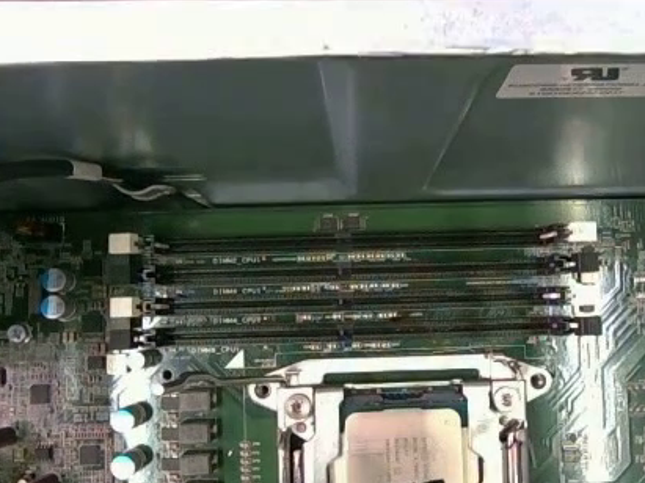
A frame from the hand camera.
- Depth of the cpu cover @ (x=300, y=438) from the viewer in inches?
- About 8.1 inches from the camera.
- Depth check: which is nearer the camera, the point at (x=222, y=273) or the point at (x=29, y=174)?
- The point at (x=29, y=174), by the look of it.
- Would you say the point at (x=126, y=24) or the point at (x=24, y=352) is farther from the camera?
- The farther one is the point at (x=24, y=352).
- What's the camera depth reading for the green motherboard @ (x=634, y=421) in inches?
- Roughly 8.0 inches.
